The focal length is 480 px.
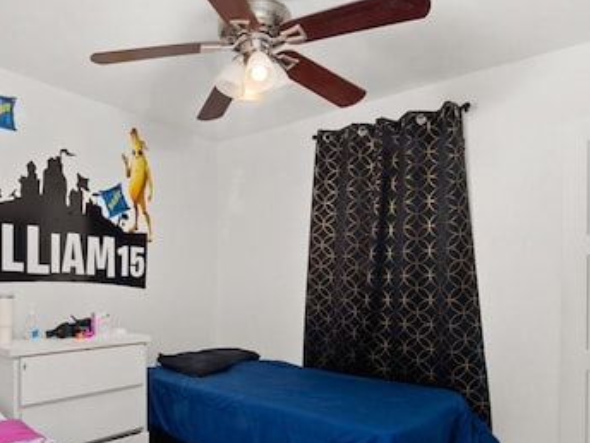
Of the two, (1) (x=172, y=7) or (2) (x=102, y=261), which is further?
(2) (x=102, y=261)

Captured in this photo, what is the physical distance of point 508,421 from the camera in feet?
9.27

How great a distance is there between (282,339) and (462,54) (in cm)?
217

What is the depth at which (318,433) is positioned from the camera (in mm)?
2213

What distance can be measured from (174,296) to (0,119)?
5.61 feet

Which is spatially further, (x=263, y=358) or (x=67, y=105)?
(x=263, y=358)

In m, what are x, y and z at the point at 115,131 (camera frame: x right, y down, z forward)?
(-1.26, -0.62, 3.29)

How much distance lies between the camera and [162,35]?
239 cm

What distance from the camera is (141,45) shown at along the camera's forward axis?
2.47 meters

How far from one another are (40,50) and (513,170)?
105 inches

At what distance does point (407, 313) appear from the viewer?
306 centimetres

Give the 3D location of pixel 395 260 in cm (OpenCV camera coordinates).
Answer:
(60, 26, 315)

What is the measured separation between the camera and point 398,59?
2864mm

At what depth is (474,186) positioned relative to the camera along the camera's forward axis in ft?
10.1

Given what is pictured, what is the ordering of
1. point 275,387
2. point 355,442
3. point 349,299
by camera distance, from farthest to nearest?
point 349,299, point 275,387, point 355,442

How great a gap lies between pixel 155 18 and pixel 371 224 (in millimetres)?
1793

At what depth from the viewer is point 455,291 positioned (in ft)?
9.66

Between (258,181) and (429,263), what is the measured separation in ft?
4.97

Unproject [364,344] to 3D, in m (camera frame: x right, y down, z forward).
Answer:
(0.43, 0.81, 3.20)

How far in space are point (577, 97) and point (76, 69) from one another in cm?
271

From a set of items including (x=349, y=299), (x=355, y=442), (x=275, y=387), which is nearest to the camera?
(x=355, y=442)

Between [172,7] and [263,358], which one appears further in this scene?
[263,358]

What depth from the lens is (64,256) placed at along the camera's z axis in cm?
286
